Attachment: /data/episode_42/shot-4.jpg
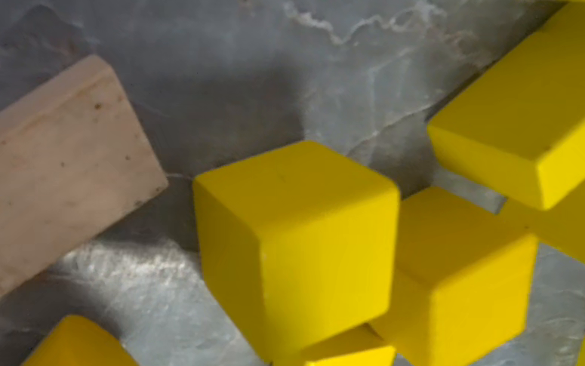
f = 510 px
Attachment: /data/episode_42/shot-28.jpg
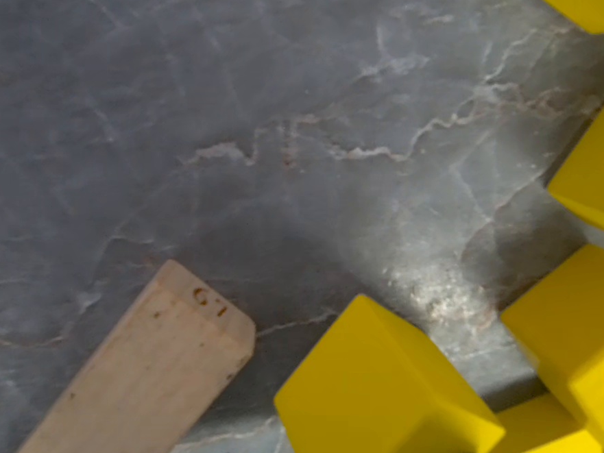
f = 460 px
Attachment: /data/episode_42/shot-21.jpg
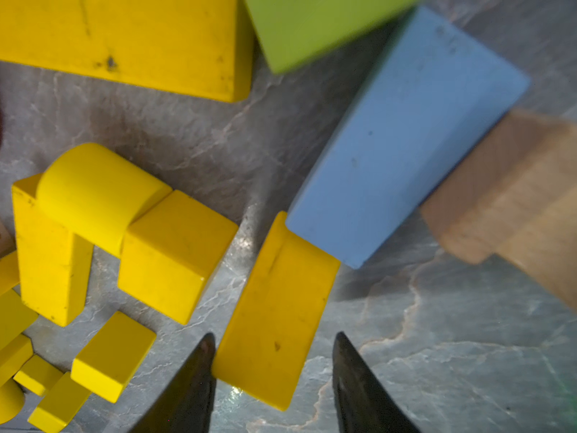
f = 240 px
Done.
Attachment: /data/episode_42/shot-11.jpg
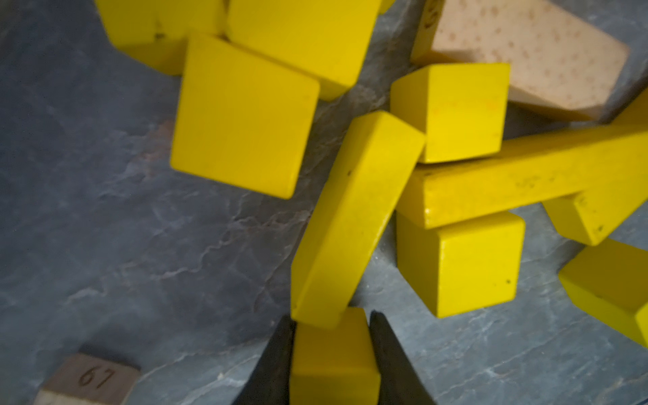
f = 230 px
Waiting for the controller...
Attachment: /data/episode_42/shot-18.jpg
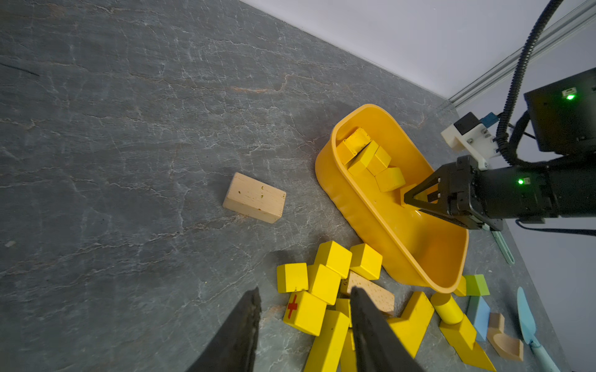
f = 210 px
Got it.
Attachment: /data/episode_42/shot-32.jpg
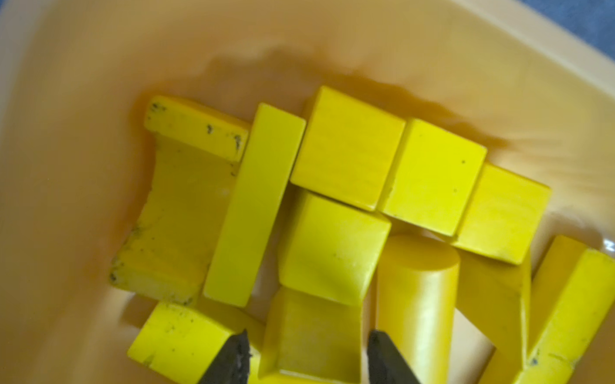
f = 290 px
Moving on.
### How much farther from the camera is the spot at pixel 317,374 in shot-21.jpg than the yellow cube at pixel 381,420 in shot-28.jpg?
2.3 in

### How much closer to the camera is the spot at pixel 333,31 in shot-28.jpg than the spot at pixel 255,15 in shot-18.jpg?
10.9 in

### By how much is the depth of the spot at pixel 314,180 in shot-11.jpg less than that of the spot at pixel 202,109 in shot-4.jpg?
0.8 in

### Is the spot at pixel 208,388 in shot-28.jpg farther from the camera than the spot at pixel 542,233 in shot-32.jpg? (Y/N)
N

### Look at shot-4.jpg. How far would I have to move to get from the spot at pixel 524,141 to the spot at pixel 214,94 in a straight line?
Around 2.7 in

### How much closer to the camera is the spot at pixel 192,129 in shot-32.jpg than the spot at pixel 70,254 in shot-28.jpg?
0.9 in

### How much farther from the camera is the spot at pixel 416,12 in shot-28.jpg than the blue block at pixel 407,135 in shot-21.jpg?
1.4 in

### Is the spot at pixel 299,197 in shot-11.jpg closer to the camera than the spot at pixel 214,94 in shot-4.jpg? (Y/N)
Y

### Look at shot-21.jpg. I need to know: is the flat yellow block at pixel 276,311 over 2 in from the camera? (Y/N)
Y

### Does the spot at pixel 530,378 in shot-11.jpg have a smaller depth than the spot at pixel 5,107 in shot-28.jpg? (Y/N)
N

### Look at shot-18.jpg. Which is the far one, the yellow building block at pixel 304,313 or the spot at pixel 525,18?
The spot at pixel 525,18

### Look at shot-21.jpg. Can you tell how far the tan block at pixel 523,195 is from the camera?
Around 2.0 in

